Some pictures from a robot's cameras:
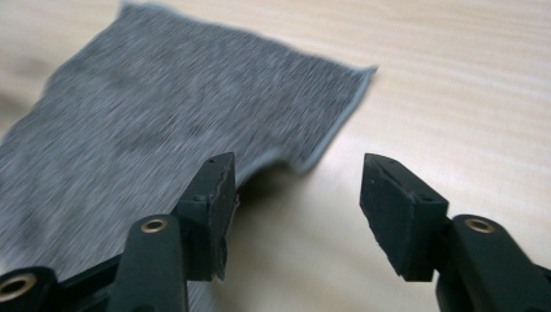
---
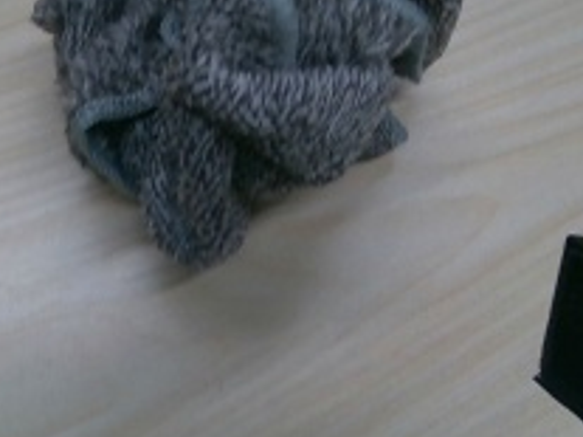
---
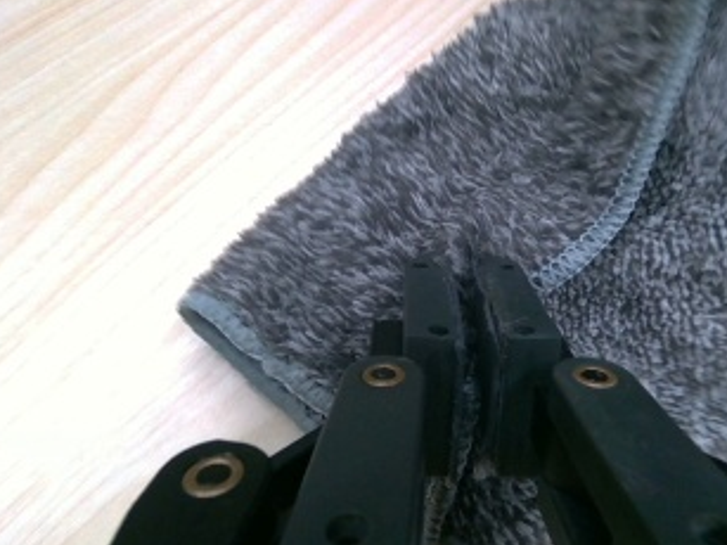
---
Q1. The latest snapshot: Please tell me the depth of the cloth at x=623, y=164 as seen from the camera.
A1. Approximately 14.4 centimetres

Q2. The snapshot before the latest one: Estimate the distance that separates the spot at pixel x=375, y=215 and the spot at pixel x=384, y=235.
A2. Approximately 0.7 centimetres

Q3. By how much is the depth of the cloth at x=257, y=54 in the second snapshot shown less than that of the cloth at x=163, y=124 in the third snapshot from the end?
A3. 10.5 centimetres

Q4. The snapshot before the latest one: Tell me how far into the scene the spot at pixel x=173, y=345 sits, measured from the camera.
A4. Approximately 16.2 centimetres

